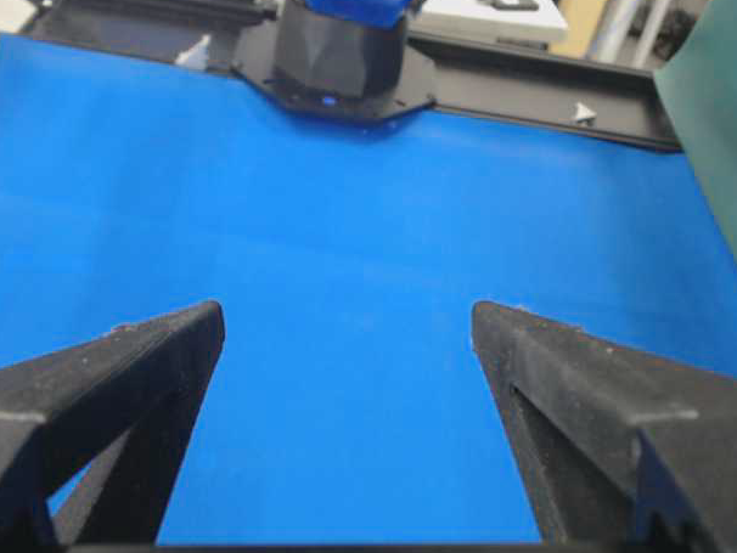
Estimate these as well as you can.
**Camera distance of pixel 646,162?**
Relative to the camera, pixel 646,162 sits at a depth of 80.7 cm.

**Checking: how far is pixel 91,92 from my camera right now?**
Pixel 91,92 lies at roughly 74.1 cm from the camera.

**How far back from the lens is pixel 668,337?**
In this image, the depth of pixel 668,337 is roughly 59.2 cm.

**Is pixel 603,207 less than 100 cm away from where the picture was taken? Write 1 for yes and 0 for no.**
1

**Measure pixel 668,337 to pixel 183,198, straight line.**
Measured in 3D, the distance from pixel 668,337 to pixel 183,198 is 39.1 cm.

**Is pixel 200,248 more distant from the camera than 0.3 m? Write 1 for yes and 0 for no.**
1

